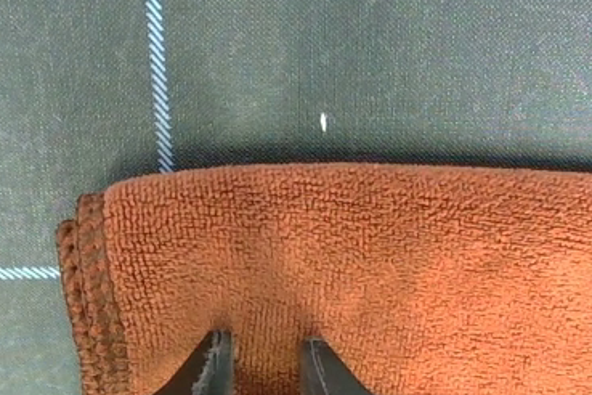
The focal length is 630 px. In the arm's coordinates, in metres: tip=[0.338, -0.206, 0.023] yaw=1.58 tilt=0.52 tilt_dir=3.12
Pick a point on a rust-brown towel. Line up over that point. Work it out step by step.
Rust-brown towel: at (504, 302)
Spot straight below the gripper: (264, 344)
Error right in the image ≈ 0.057 m
Error up in the image ≈ 0.010 m
Image right, in the arm's axes = (cos(yaw), sin(yaw)) = (cos(1.58), sin(1.58)) = (-0.009, 1.000)
Image up, in the arm's axes = (-sin(yaw), cos(yaw)) = (-1.000, -0.009)
Move = error right × image right + error up × image up = 0.057 × (-0.009, 1.000) + 0.010 × (-1.000, -0.009) = (-0.011, 0.057) m
Goal = tip + move = (0.338, -0.206) + (-0.011, 0.057) = (0.327, -0.149) m
Distance to move = √((-0.011)² + 0.057²) = 0.058 m
Lined up to begin with (within 0.02 m)? 0.058 ≥ 0.02, so no
